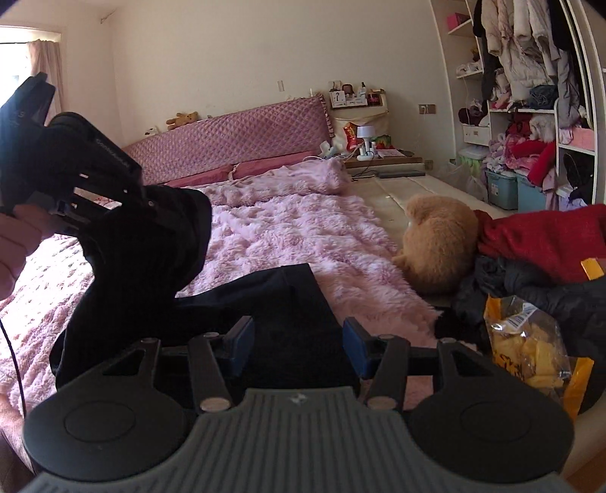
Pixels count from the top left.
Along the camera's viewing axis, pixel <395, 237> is 67.8 cm out.
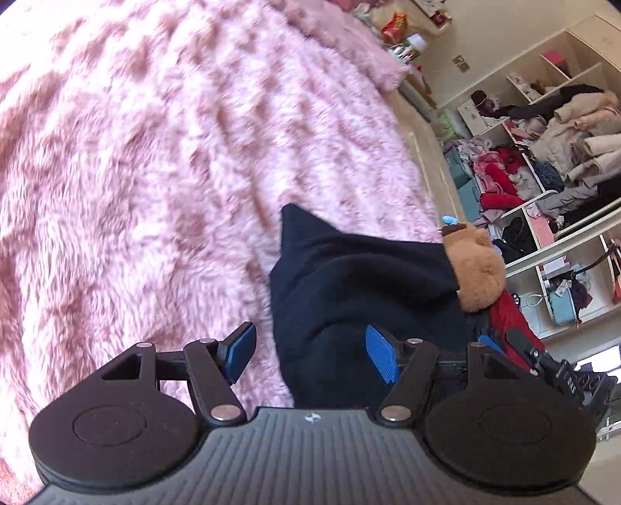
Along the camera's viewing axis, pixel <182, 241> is 19.5 cm out.
